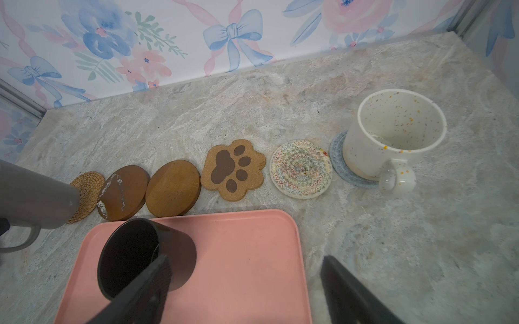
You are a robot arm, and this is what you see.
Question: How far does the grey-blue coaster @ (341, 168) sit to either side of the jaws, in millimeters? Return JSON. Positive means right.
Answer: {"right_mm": 162}

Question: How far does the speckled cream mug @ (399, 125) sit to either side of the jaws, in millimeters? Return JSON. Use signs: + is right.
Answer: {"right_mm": 226}

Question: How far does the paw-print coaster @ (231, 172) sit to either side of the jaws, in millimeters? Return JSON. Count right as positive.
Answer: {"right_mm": -23}

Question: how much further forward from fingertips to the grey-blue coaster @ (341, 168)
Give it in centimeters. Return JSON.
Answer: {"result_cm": 20.0}

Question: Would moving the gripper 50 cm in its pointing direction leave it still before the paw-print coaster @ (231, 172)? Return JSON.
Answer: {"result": false}

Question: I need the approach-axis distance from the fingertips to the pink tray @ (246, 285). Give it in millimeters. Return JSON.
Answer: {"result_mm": 93}

